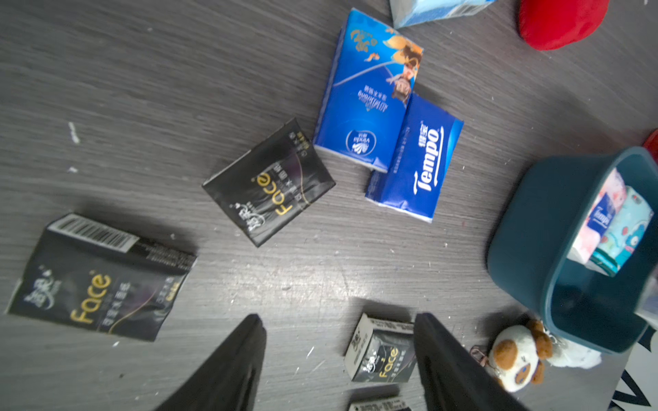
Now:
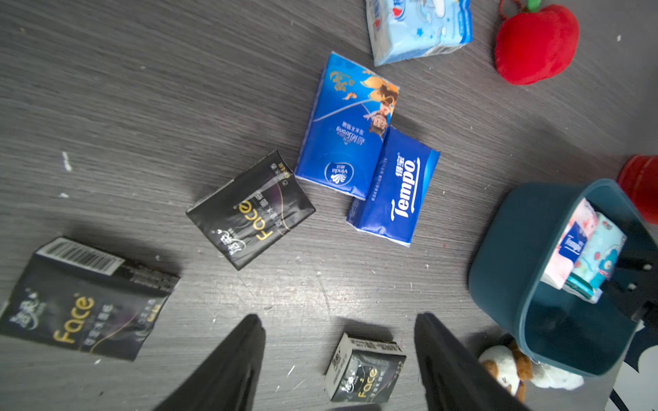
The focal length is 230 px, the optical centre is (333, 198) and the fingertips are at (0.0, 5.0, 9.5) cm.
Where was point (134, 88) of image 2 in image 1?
[141, 53]
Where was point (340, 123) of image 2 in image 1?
[362, 87]
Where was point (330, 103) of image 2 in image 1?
[351, 65]
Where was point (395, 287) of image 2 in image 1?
[414, 267]
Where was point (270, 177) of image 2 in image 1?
[289, 148]
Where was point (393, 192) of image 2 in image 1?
[415, 163]
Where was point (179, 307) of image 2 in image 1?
[196, 288]
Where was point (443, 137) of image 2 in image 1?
[463, 109]
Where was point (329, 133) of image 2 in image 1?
[351, 98]
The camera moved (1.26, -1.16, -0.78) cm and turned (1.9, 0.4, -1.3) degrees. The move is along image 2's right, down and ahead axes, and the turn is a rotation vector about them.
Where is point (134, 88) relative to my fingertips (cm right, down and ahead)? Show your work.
In image 1: (141, 53)
Lens distortion: small
Without the rotation = (141, 53) rotated by (-1.9, -0.4, 1.3) degrees = (145, 58)
Disparity in y = 58 - 88 = -30 px
Pixels from centre = 58 - 198 = -140 px
Depth = (focal length × move down - pixels from centre × move ahead) / disparity = (230 × (-1.16) - (-140) × (-0.78)) / (-30) = (-266.8 - 109.2) / (-30) = -376 / (-30) = 12.5 cm
Right of the camera ≈ -10.9 cm
Down from the camera ≈ -5.6 cm
From the fingertips = (right, down, depth) - fingertips = (-10.9, -5.6, 12.5) - (0.0, 5.0, 9.5) = (-10.9, -10.6, 3.0) cm
Between the fingers? no
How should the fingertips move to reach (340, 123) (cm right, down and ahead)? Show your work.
In image 1: (362, 87)
Lens distortion: small
Without the rotation = (362, 87) rotated by (-1.9, -0.4, 1.3) degrees = (362, 97)
Disparity in y = 97 - 123 = -26 px
Pixels from centre = 97 - 198 = -101 px
Depth = (focal length × move down - pixels from centre × move ahead) / disparity = (230 × (-1.16) - (-101) × (-0.78)) / (-26) = (-266.8 - 78.78) / (-26) = -345.58 / (-26) = 13.3 cm
Right of the camera ≈ 0.4 cm
Down from the camera ≈ -4.1 cm
From the fingertips = (right, down, depth) - fingertips = (0.4, -4.1, 13.3) - (0.0, 5.0, 9.5) = (0.4, -9.1, 3.8) cm
Between the fingers? no
